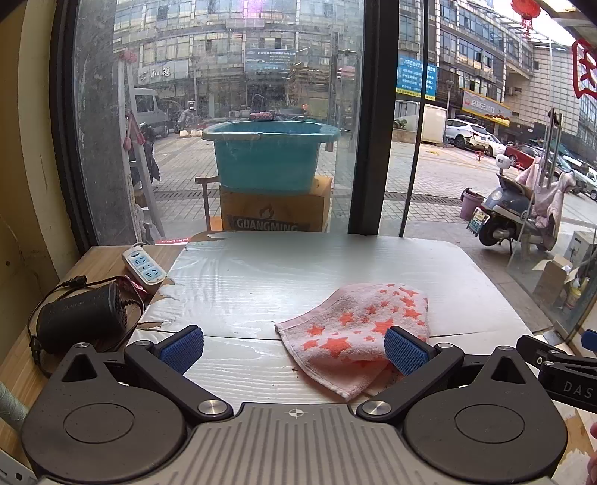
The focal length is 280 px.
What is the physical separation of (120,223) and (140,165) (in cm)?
18.2

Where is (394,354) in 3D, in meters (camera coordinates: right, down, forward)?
(0.047, 0.045, 0.122)

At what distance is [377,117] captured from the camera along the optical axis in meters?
0.52

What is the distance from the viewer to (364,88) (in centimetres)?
51.6

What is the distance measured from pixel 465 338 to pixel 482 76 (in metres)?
6.55

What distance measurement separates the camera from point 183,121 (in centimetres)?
55.5

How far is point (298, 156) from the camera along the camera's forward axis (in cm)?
65.2

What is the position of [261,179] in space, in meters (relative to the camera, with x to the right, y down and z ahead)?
(-0.086, -0.202, 0.684)

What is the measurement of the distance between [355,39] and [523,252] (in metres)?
2.49

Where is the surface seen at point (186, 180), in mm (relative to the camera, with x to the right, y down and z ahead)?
(-274, -199, 650)

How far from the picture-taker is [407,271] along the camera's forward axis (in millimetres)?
526

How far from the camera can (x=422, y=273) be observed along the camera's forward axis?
0.52m

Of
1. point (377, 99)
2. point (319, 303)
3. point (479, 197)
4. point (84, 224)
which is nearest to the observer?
point (319, 303)

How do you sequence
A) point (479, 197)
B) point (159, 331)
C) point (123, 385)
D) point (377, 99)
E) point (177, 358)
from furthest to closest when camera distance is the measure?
point (479, 197) > point (377, 99) > point (159, 331) > point (177, 358) > point (123, 385)

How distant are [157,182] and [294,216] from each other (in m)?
0.39

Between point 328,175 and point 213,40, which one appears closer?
point 213,40

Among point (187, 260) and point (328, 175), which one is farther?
point (328, 175)

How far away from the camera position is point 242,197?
76.6cm

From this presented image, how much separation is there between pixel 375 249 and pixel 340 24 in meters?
0.52

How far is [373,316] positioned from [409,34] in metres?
0.60

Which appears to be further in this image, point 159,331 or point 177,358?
point 159,331

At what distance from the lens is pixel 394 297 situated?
1.248ft

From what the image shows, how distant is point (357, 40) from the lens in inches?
18.39
